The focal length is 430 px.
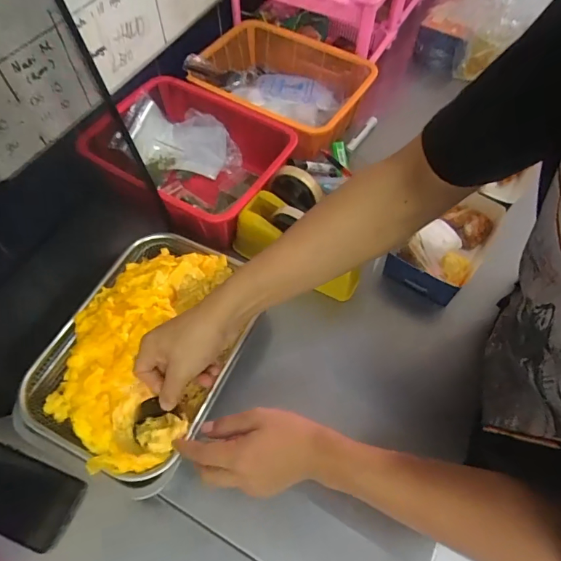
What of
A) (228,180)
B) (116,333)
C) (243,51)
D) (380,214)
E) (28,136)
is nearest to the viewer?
(380,214)

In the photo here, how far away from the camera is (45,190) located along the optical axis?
637 millimetres

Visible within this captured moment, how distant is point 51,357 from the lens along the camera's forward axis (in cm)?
52.8

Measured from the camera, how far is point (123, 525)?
1.666 feet

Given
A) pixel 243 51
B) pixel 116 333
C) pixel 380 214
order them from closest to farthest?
pixel 380 214 < pixel 116 333 < pixel 243 51

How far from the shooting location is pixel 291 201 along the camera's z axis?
0.676m

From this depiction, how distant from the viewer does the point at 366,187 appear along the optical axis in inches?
16.15

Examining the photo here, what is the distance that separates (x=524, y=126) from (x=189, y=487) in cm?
53.5

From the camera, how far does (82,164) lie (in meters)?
0.664

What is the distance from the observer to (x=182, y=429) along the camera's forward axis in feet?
1.548

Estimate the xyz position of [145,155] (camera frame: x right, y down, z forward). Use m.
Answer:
(-0.239, -0.222, 0.759)

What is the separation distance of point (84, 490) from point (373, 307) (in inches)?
18.49

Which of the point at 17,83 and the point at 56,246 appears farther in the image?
the point at 56,246

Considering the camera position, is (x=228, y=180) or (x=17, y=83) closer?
(x=17, y=83)

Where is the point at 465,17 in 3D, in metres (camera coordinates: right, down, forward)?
(0.387, -0.550, 0.896)

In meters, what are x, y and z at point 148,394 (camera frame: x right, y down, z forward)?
(-0.158, 0.137, 0.512)

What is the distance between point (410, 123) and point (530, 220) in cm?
38.9

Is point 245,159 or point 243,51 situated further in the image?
point 243,51

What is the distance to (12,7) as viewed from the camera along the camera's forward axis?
0.502 metres

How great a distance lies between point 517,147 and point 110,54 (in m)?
0.586

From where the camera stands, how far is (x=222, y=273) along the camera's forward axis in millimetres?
586

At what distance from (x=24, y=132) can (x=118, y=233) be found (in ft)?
0.737
